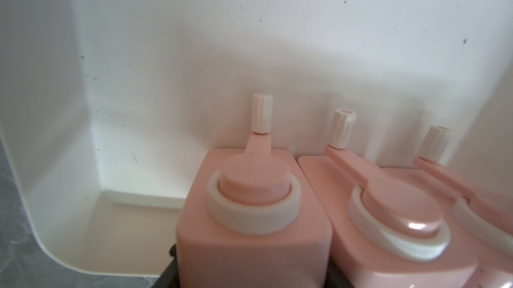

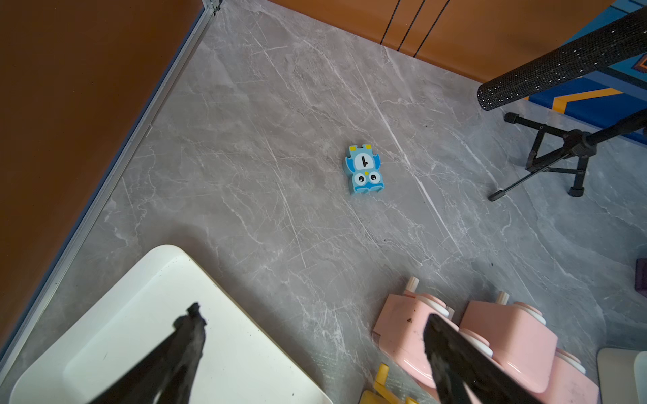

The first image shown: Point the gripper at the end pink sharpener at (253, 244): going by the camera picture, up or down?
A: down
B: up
B: up
